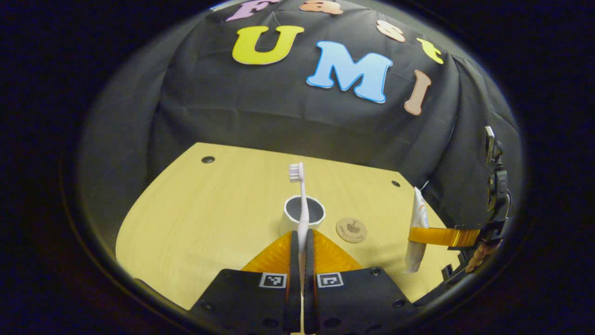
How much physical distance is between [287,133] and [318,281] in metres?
0.67

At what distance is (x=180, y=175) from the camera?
39.9cm

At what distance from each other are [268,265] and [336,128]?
27.52 inches

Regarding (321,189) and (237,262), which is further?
(321,189)

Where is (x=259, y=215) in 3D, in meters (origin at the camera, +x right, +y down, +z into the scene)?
(-0.097, 0.129, 0.349)

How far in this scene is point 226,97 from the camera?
55.8 cm

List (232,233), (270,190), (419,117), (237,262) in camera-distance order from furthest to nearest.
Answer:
(419,117) > (270,190) > (232,233) > (237,262)

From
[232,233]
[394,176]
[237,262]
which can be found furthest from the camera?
[394,176]

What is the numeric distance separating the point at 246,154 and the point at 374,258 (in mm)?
646

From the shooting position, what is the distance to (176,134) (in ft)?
2.03

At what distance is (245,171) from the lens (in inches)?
19.95

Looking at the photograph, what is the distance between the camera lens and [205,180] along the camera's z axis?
1.349ft

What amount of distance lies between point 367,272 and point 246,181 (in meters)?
0.45

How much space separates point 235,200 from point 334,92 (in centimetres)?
63.0

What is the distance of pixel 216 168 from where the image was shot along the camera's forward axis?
48.2 centimetres

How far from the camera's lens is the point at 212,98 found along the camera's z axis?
1.806 feet

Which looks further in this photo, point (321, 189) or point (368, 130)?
point (368, 130)

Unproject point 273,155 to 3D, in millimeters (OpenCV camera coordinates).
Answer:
(-113, -78, 675)

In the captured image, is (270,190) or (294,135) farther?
(294,135)

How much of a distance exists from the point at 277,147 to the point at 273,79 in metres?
0.37

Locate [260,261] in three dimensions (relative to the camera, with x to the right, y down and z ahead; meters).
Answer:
(-0.027, 0.074, 0.085)

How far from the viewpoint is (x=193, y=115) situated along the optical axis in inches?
22.86

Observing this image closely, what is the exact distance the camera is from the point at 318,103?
0.60 metres
